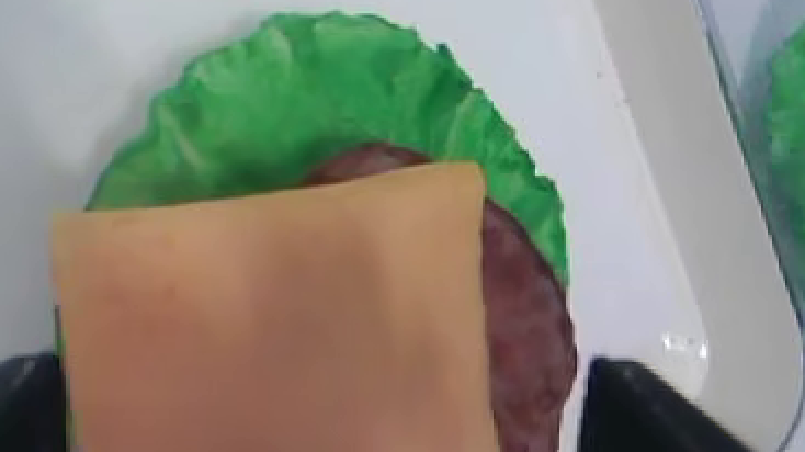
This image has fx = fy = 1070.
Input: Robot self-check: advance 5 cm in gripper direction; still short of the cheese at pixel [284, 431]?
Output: No
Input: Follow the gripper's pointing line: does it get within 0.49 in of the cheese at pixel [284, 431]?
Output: No
